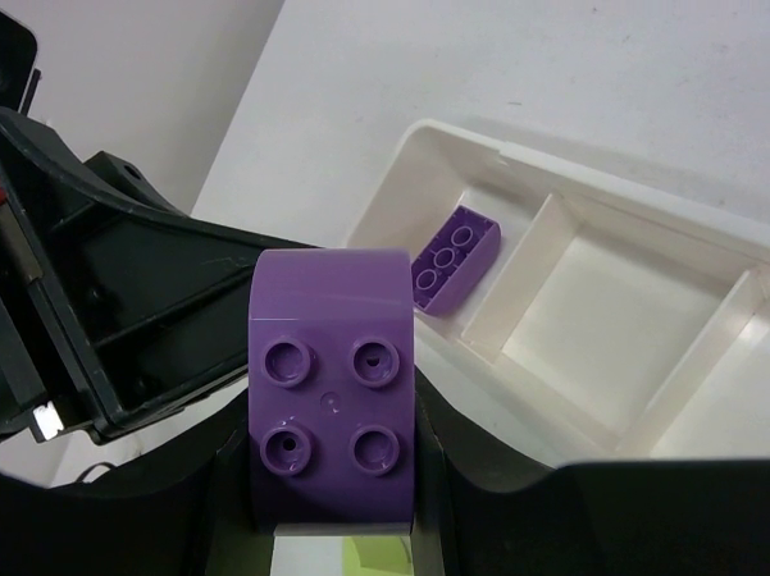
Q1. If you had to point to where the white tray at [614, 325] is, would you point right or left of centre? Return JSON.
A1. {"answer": "right"}

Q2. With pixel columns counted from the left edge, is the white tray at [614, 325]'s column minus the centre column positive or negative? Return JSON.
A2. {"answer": "positive"}

